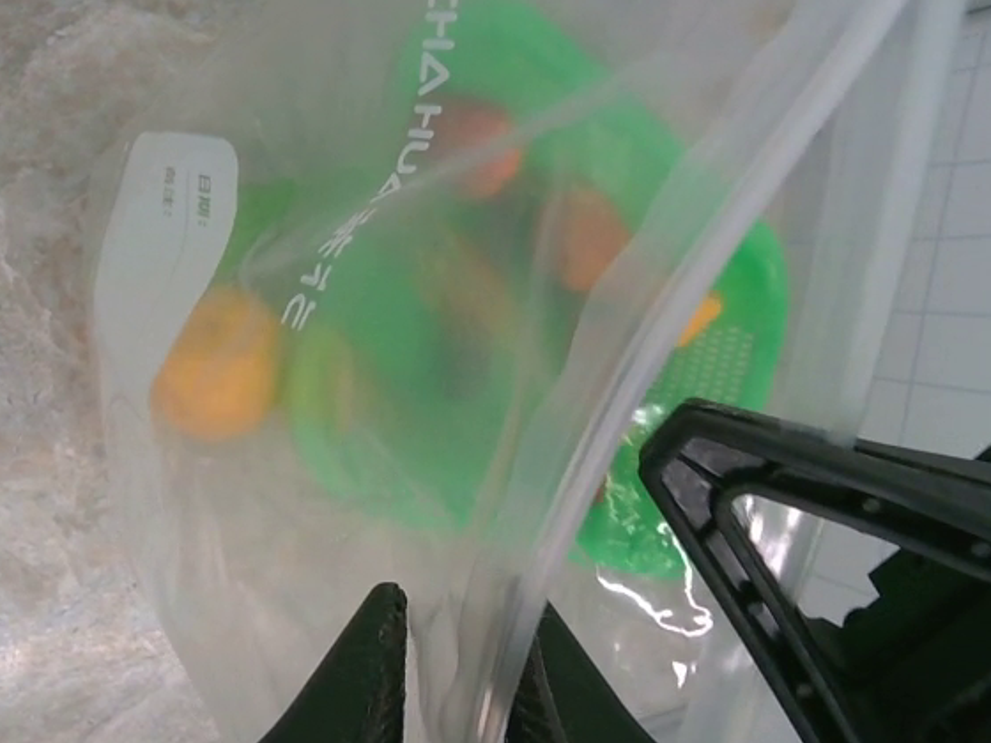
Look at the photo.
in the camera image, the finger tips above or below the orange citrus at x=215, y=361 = below
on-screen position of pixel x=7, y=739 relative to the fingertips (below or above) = below
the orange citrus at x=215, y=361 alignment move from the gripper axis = 11.2 centimetres left, then 7.1 centimetres down
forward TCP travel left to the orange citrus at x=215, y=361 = 22.5 centimetres
